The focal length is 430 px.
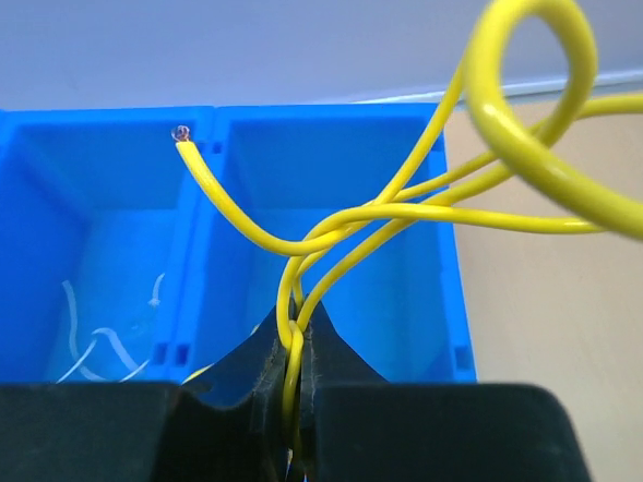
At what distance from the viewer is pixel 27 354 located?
30.3 cm

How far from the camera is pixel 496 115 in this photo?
51mm

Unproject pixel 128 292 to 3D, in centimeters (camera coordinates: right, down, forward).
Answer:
(-15.8, 4.2, 34.8)

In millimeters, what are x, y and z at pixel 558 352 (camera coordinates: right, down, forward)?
(176, 83, 318)

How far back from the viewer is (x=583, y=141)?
0.420 m

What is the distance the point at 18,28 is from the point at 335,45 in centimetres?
26.7

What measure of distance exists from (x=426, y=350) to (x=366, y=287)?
0.090 meters

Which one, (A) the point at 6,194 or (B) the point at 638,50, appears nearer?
(A) the point at 6,194

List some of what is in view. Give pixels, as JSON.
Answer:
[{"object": "curly yellow wire", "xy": [400, 216]}]

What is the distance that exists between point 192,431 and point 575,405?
33.9cm

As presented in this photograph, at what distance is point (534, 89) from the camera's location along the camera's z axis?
1.514ft

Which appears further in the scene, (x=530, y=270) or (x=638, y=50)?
(x=638, y=50)

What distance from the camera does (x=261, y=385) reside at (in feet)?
0.245

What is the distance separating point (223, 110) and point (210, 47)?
0.130m

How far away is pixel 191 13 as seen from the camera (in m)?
0.358

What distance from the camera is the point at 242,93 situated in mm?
435

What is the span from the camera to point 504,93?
45.9 cm

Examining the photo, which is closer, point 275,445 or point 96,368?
point 275,445
